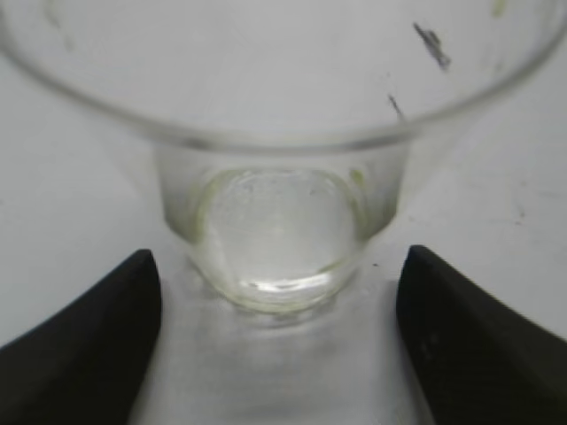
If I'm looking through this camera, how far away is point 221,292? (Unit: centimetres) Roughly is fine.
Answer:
12
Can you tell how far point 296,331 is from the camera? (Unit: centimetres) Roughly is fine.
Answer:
11
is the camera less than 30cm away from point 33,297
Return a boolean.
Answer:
true
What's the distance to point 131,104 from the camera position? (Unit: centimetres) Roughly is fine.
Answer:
16
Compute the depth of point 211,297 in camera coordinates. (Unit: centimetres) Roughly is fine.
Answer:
12
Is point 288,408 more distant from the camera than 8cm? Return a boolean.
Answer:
true
